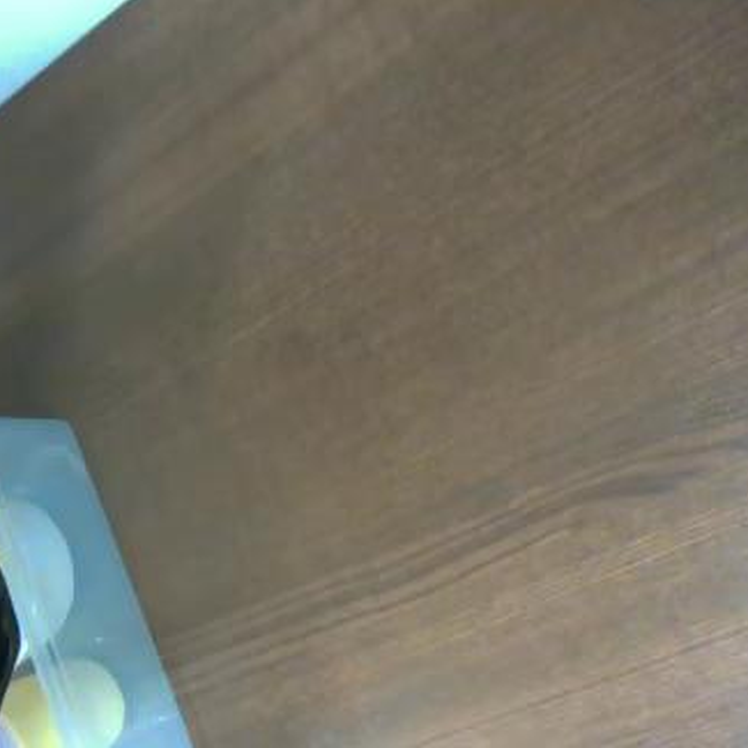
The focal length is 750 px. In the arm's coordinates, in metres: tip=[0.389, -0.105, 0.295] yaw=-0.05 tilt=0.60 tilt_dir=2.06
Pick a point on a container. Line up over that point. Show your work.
Container: at (3, 463)
Spot straight below the gripper: (576, 444)
Error right in the picture ≈ -0.304 m
Error up in the picture ≈ -0.014 m
Picture right, in the arm's axes = (cos(yaw), sin(yaw)) = (cos(-0.05), sin(-0.05)) = (0.999, -0.050)
Picture up, in the arm's axes = (-sin(yaw), cos(yaw)) = (0.050, 0.999)
Move = error right × picture right + error up × picture up = -0.304 × (0.999, -0.050) + (-0.014) × (0.050, 0.999) = (-0.304, 0.001) m
Goal = tip + move = (0.389, -0.105) + (-0.304, 0.001) = (0.085, -0.104) m
Length of the move = √((-0.304)² + 0.001²) = 0.304 m
Lined up before the move (within 0.02 m)? 0.304 ≥ 0.02, so no
